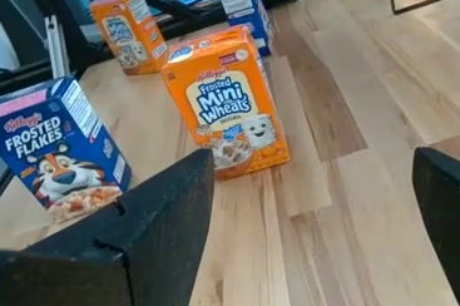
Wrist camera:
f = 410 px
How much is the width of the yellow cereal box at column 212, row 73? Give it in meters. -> About 0.075 m, judging by the image.
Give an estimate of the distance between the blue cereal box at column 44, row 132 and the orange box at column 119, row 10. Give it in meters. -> 0.292 m or so.
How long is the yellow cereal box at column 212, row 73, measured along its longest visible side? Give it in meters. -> 0.126 m end to end.
